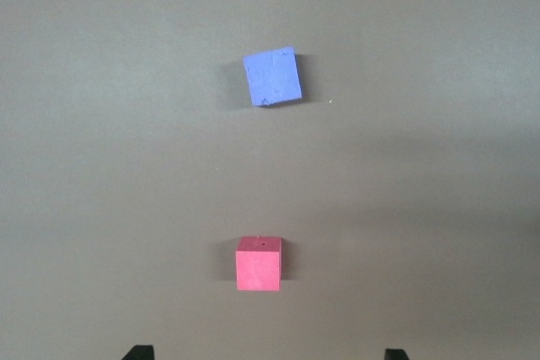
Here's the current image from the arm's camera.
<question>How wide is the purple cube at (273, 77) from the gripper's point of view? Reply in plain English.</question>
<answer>I'd estimate 61 mm.</answer>
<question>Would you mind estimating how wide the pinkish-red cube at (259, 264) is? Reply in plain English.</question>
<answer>The pinkish-red cube at (259, 264): about 62 mm.</answer>
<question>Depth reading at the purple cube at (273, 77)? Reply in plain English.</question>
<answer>466 mm or so.</answer>
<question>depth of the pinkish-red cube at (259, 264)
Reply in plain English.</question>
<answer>The pinkish-red cube at (259, 264) sits about 534 mm away.</answer>
